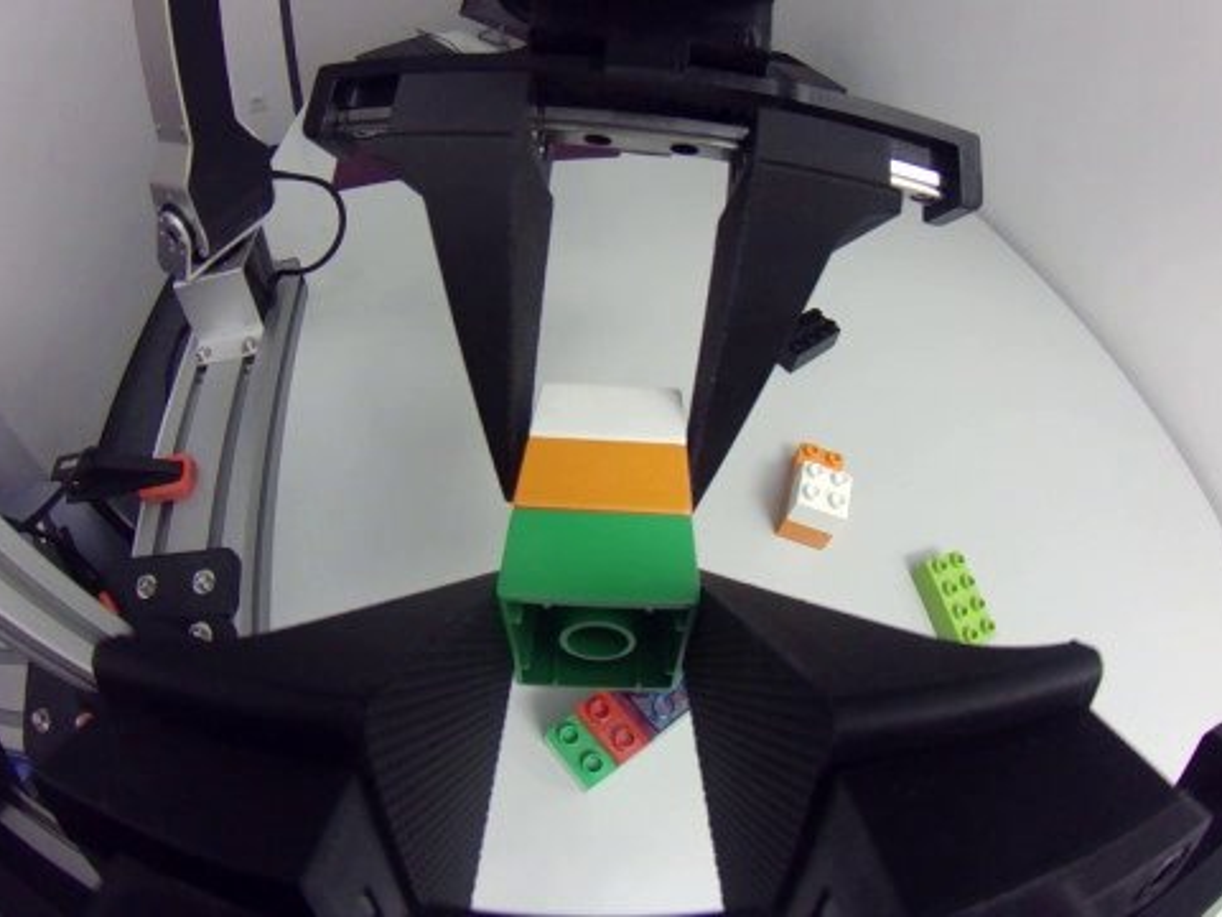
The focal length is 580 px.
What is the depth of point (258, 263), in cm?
35.3
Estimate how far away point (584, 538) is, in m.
0.096
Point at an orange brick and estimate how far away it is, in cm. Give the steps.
Location: (596, 475)
Edge pixels: (521, 472), (689, 480)
Size in pixels = √((689 − 521)² + (480 − 472)²) = 168 px
Actual size ≈ 3.1 cm
Depth = focal length × actual size / size in pixels = 580 × 3.1 / 168 = 10.7 cm
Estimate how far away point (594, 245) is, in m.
0.518
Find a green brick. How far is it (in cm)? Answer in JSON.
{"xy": [586, 760], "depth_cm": 20.9}
